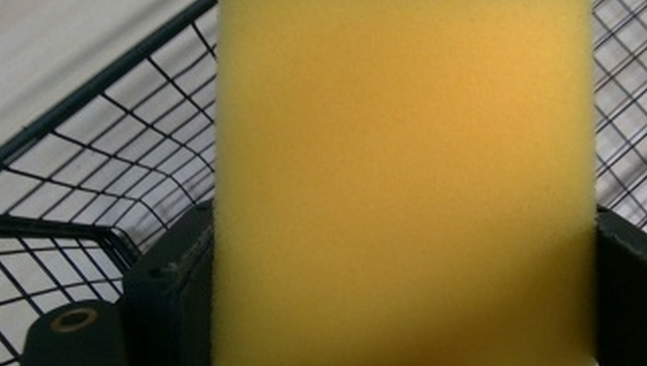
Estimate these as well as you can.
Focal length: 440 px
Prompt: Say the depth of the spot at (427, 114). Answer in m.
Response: 0.072 m

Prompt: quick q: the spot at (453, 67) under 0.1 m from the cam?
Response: Yes

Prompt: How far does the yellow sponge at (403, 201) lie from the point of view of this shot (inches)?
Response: 2.8 in

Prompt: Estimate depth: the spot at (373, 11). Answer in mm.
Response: 71 mm

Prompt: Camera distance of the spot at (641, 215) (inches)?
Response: 6.3 in

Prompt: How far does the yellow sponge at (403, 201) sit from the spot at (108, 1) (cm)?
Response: 16.7 cm

